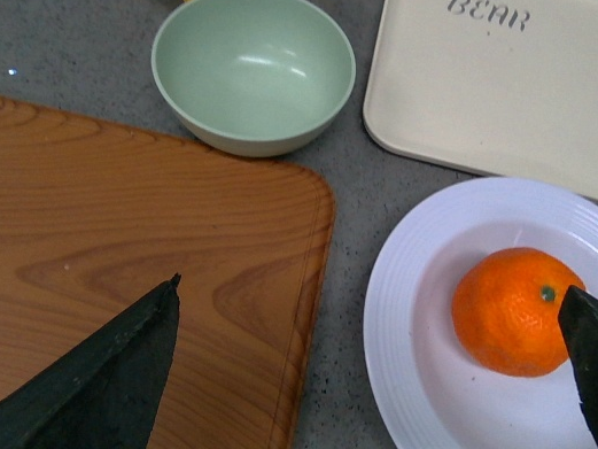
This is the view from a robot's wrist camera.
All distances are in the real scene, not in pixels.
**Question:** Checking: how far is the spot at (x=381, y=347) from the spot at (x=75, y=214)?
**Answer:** Estimated: 20.8 cm.

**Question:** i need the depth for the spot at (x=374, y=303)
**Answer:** About 26.7 cm.

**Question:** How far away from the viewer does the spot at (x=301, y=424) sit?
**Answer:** About 26.6 cm from the camera.

